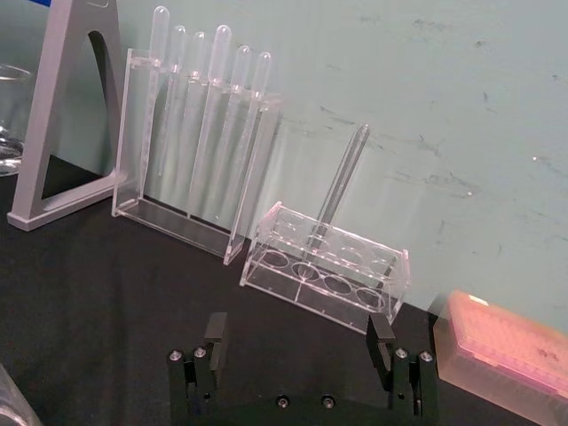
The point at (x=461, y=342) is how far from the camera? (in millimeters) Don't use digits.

three hundred eight millimetres

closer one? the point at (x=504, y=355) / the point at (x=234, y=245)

the point at (x=504, y=355)

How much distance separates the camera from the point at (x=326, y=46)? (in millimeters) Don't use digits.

three hundred fifty-two millimetres

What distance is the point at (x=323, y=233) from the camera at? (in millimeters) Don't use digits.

four hundred sixteen millimetres

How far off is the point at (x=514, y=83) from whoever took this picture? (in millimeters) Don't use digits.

three hundred seventeen millimetres

